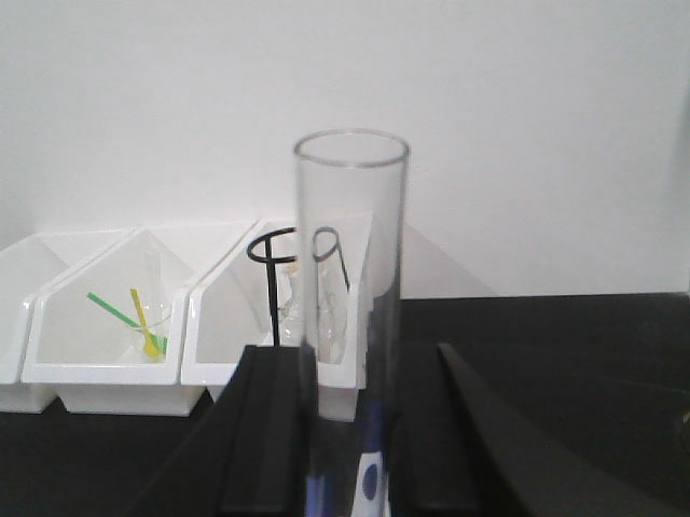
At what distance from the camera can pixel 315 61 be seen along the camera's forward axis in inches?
22.19

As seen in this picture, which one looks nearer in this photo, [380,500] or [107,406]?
[380,500]

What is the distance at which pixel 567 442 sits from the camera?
1.363ft

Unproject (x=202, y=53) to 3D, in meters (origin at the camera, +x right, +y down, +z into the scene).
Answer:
(-0.154, -0.207, 0.585)

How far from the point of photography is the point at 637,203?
0.549 metres

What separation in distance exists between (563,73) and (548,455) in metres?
0.519

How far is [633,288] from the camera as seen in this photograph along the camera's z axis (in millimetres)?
581

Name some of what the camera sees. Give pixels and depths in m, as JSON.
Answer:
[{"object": "tube", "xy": [350, 311], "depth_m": 0.409}]

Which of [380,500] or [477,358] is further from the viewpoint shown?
[477,358]

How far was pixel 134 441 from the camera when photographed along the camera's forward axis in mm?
481

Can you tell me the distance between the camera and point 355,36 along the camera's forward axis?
0.546 metres

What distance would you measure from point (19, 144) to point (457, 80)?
54.2 cm

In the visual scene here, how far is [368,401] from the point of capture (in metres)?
0.097

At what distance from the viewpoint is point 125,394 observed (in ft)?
1.637

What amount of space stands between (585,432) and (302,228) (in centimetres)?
41.1

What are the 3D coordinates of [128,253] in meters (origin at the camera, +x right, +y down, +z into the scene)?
(-0.243, 0.013, 0.607)

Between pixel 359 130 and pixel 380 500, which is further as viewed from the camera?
pixel 359 130

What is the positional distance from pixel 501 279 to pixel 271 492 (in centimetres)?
57.2
